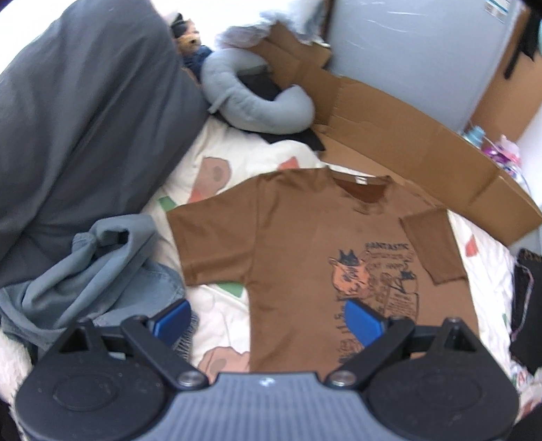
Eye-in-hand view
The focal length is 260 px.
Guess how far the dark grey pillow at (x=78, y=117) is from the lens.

Maybe 27.2 cm.

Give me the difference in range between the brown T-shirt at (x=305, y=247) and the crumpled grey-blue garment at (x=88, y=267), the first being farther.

I'd say 16.7 cm.

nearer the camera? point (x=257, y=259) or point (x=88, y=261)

It looks like point (x=88, y=261) is nearer.

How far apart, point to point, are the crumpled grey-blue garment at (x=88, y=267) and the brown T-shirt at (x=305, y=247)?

Roughly 39.3 cm in a straight line.

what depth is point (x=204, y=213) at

About 50.5 cm from the camera.

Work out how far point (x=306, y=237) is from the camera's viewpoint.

Depth: 51.0 cm.

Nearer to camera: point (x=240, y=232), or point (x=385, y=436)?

The closer one is point (x=385, y=436).

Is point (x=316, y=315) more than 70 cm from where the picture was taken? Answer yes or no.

no

